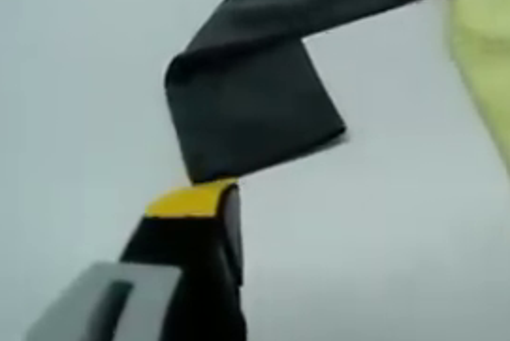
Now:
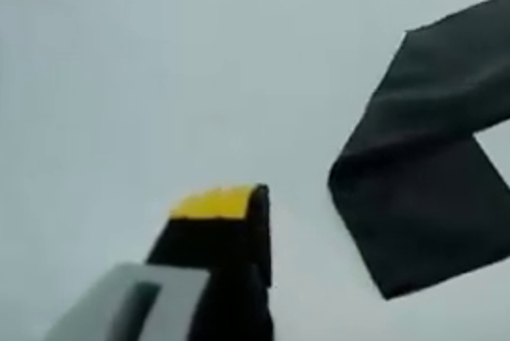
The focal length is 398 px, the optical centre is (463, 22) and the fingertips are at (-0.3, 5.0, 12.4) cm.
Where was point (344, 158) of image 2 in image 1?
[180, 57]
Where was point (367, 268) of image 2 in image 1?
[182, 156]
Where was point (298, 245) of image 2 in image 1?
[131, 136]
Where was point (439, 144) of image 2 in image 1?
[268, 47]
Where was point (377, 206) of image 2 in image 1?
[202, 100]
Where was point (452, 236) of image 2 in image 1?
[263, 130]
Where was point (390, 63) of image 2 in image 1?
out of view
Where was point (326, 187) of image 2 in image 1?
[164, 84]
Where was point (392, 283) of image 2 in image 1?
[201, 171]
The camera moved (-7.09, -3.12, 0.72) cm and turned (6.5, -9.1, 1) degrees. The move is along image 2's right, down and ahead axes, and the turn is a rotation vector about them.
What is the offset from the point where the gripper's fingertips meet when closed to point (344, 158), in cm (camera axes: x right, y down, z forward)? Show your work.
Match in image 1: (180, 57)
Lens distortion: too large to triangulate
Depth by eye ≈ 21.9 cm
Right of the camera ≈ -7.1 cm
Down from the camera ≈ 8.1 cm
From the fingertips = (right, down, depth) − fingertips = (-7.1, 8.1, 21.9) − (-0.3, 5.0, 12.4) = (-6.8, 3.1, 9.5) cm
Is that point where the fingertips would close? no
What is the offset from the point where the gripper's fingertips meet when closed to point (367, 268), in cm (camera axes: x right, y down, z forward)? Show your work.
Match in image 1: (182, 156)
Lens distortion: too large to triangulate
Depth by eye ≈ 16.8 cm
Right of the camera ≈ -4.8 cm
Down from the camera ≈ 12.4 cm
From the fingertips = (right, down, depth) − fingertips = (-4.8, 12.4, 16.8) − (-0.3, 5.0, 12.4) = (-4.5, 7.4, 4.4) cm
Is that point where the fingertips would close? no
